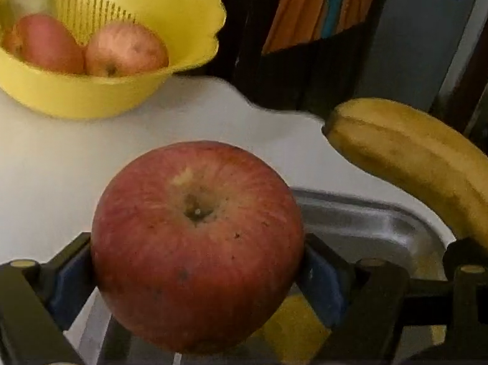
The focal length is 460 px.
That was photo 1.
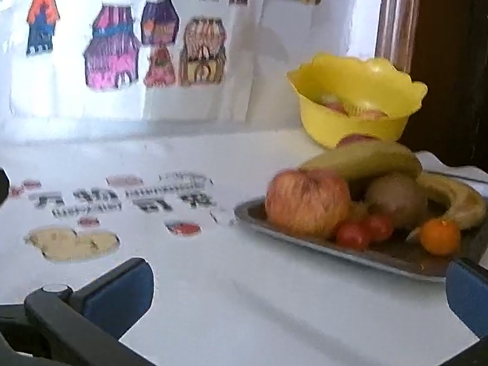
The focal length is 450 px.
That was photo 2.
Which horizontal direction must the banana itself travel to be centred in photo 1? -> left
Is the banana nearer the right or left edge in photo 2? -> right
